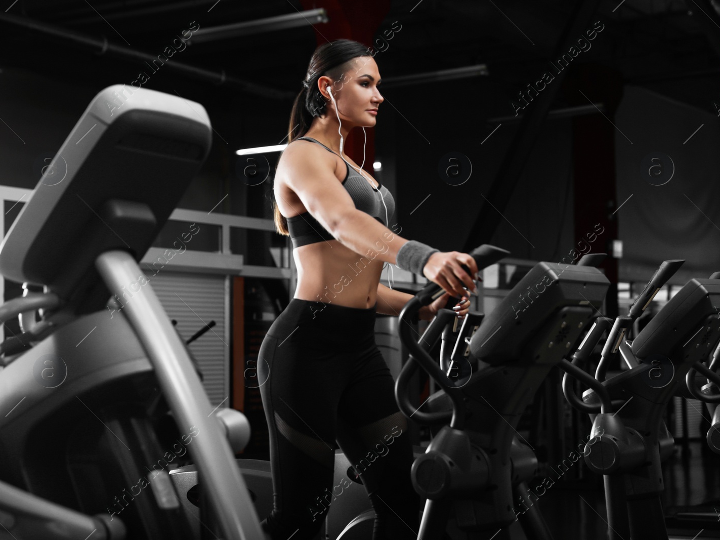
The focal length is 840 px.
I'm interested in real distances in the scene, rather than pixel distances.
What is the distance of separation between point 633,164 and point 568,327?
9.94m

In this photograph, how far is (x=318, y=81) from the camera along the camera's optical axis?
75.2 inches

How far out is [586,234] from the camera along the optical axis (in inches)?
380

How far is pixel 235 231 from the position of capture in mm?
10629

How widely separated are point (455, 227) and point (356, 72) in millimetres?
8621

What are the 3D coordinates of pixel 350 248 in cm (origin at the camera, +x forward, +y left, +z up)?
(157, 2, 4)

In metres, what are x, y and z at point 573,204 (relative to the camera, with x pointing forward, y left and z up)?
(10.82, -2.73, 0.83)

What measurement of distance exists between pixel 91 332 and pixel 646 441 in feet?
5.66

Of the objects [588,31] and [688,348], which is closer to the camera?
[688,348]

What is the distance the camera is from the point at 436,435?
177 centimetres

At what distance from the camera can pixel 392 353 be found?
698cm

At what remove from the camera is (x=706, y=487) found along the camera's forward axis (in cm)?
594

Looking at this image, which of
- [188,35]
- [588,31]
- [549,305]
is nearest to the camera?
[549,305]

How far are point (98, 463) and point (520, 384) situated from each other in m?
0.90

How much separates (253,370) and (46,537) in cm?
666

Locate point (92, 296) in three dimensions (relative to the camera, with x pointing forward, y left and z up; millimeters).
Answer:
(1231, 391, -39)

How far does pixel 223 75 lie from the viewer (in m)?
9.21

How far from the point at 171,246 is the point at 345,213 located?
7.81 metres

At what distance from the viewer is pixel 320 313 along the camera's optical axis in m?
1.75

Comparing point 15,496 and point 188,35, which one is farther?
point 188,35

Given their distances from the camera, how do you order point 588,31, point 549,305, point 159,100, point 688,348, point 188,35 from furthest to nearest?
1. point 588,31
2. point 188,35
3. point 688,348
4. point 549,305
5. point 159,100

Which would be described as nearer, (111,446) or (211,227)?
(111,446)

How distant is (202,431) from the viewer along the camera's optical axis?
979 millimetres
